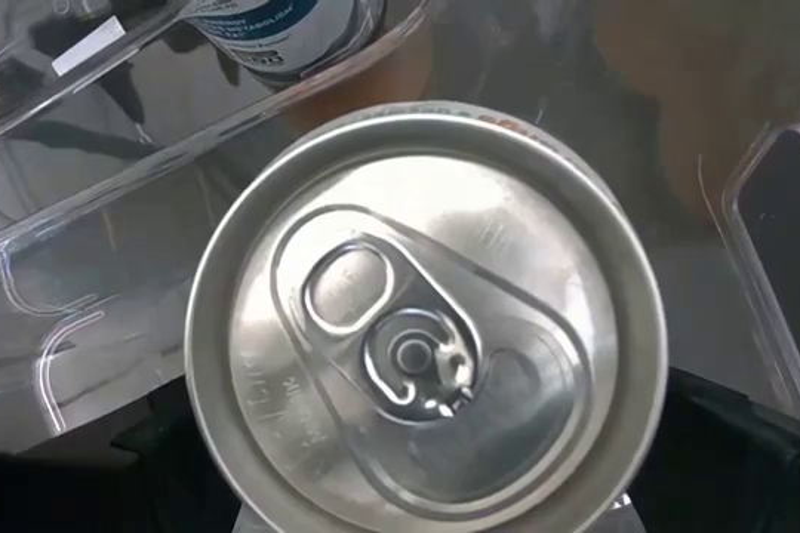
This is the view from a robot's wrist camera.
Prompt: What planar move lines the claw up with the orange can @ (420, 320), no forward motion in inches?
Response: 0.2 inches to the left; 1.0 inches up

